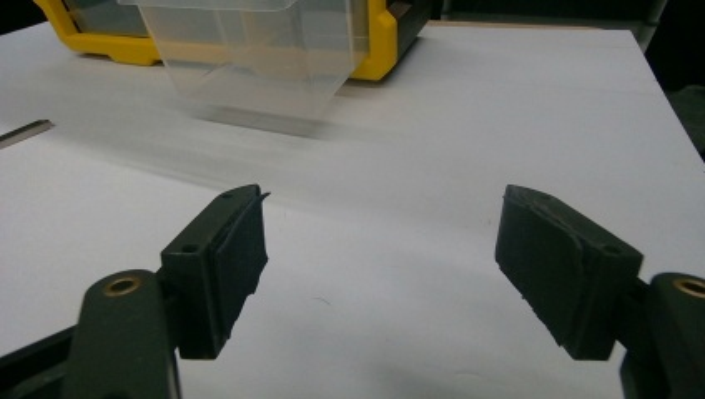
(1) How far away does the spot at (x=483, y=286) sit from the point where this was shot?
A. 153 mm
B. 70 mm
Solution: A.
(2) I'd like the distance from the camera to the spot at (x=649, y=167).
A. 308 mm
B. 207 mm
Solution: B.
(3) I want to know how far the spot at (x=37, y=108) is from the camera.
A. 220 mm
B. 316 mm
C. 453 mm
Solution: B.
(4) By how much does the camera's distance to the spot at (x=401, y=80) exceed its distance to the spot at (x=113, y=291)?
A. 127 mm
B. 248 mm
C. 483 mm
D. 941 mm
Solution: B.
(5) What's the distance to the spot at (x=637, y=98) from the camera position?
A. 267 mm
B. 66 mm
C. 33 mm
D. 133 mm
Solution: A.
